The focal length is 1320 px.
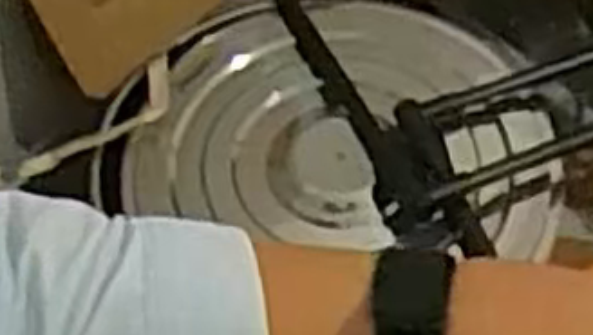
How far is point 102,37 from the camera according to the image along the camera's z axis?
49.39 inches

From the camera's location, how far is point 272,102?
124.4cm

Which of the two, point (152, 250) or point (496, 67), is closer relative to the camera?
point (152, 250)

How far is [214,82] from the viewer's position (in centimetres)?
124.9

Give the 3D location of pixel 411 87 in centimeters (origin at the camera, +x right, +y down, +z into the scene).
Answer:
(10.7, -7.4, 123.4)

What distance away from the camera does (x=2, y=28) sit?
1.202m

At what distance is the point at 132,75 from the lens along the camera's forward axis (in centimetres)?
125.6

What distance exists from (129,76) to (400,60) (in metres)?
0.260

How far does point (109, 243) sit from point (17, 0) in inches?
32.14

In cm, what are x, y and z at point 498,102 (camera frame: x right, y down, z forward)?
(18.9, -6.1, 124.8)

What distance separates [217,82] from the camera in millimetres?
1248

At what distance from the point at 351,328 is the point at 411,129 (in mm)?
839

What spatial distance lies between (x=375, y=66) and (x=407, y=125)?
71 millimetres

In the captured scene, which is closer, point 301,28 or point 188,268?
point 188,268

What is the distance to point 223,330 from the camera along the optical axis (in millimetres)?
392

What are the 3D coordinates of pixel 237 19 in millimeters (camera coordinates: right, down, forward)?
(-57, -144, 1282)

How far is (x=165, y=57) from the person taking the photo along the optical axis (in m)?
1.271

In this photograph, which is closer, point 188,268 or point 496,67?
point 188,268

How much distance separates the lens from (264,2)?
1282 millimetres

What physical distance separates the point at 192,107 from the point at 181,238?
33.04 inches
